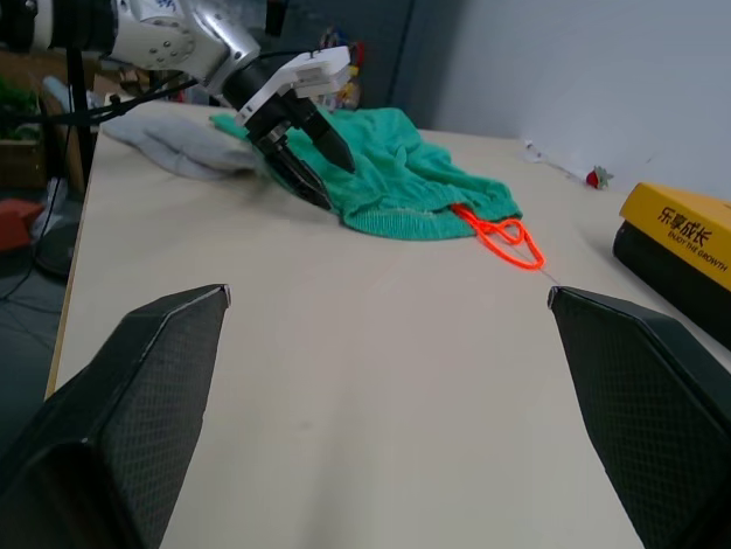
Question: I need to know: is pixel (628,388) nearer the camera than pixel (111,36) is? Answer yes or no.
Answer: Yes.

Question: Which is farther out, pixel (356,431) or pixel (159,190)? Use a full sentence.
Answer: From the camera's viewpoint, the farther of pixel (356,431) and pixel (159,190) is pixel (159,190).

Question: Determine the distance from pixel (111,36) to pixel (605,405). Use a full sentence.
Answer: The real-world distance between pixel (111,36) and pixel (605,405) is approximately 15.7 inches.

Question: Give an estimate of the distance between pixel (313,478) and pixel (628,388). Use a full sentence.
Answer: A string stretched from pixel (313,478) to pixel (628,388) would measure 6.6 inches.

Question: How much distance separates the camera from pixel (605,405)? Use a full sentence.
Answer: Seen from the camera, pixel (605,405) lies at a depth of 3.1 inches.

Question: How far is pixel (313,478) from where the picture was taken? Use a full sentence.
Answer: The camera sees pixel (313,478) at a depth of 8.1 inches.

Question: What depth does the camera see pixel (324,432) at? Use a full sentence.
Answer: The camera depth at pixel (324,432) is 9.0 inches.

